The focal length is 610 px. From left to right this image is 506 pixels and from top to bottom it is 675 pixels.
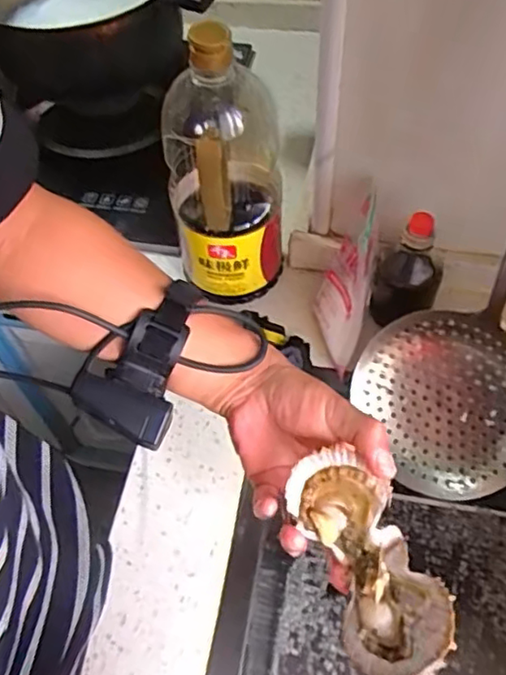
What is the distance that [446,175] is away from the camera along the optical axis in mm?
539

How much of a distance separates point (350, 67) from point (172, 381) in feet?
0.998

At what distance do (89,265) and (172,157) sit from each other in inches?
7.08

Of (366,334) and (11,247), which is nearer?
(11,247)

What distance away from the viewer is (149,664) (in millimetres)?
482

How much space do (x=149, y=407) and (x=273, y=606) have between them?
382 mm

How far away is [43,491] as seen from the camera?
45.3cm

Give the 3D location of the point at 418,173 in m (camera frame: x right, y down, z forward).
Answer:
(0.152, -0.151, 0.552)

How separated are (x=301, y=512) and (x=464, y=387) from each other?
0.813 ft

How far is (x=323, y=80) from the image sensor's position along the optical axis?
511 millimetres

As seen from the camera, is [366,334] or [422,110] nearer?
[422,110]

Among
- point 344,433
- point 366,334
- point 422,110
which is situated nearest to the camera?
point 344,433

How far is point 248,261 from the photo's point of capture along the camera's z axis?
601 mm

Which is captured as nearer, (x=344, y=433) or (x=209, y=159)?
(x=344, y=433)

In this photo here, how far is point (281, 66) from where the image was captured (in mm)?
874

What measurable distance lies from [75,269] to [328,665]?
0.508 meters

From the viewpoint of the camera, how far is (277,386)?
1.353 ft

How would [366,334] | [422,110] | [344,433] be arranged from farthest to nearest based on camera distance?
1. [366,334]
2. [422,110]
3. [344,433]

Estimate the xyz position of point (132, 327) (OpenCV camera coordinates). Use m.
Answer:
(-0.080, -0.007, 0.408)

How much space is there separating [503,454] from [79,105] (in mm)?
605

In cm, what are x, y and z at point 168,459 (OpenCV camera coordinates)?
(-7.7, 11.0, 57.3)

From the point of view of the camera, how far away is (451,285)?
67.3 cm

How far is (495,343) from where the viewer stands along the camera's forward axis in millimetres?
539
